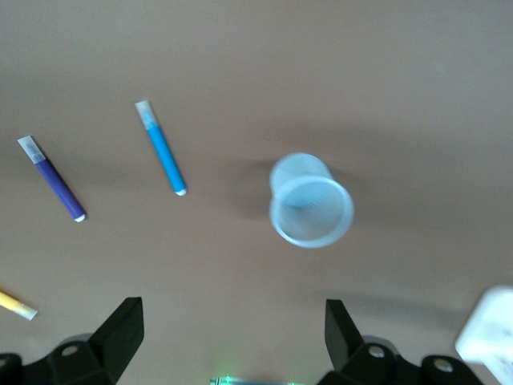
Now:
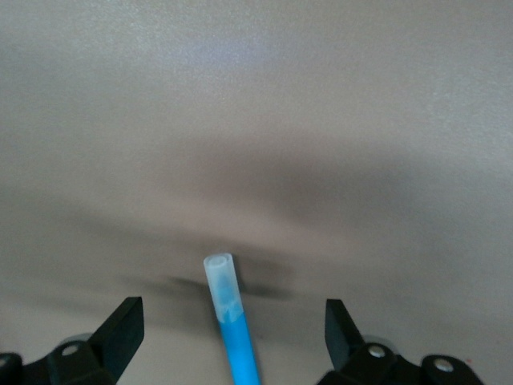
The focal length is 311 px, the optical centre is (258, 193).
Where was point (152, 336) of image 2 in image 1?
[121, 147]
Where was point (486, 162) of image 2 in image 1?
[235, 42]
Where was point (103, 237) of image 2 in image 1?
[90, 101]
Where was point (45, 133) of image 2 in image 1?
[57, 58]
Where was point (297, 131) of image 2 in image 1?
[155, 41]
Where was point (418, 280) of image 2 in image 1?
[225, 101]
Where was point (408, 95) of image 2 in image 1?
[194, 18]
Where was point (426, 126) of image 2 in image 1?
[205, 30]
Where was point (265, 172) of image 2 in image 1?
[148, 61]
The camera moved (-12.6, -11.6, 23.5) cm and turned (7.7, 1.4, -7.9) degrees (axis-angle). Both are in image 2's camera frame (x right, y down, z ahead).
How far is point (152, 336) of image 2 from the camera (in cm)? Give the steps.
In image 1: (121, 147)
Lens distortion: small
Without the rotation = (121, 147) rotated by (-7.7, -1.4, 7.9) degrees = (119, 170)
Shift in y = 170 - 336 = -166 px
Pixels from centre = 170 - 193 = -23 px
Depth = (focal length * move down - pixels from centre * move ahead) / shift = (311 * (-11.6) - (-23) * 23.5) / (-166) = (-3607.6 - (-540.5)) / (-166) = -3067.1 / (-166) = 18.5 cm
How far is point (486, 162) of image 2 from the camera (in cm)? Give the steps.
In image 1: (235, 42)
Lens distortion: small
Without the rotation = (235, 42) rotated by (-7.7, -1.4, 7.9) degrees = (246, 88)
Shift in x = 246 - 486 = -240 px
Pixels from centre = 246 - 258 = -12 px
Depth = (focal length * move right - pixels from centre * move ahead) / shift = (311 * (-12.6) - (-12) * 23.5) / (-240) = (-3918.6 - (-282)) / (-240) = -3636.6 / (-240) = 15.2 cm
